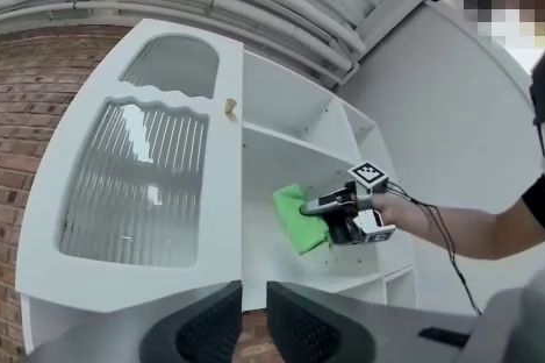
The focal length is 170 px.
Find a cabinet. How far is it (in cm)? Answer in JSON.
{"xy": [265, 166], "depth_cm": 47.7}
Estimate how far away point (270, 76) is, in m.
0.523
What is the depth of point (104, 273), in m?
0.153
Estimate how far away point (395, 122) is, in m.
0.915
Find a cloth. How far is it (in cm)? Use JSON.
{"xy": [300, 219], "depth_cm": 36.2}
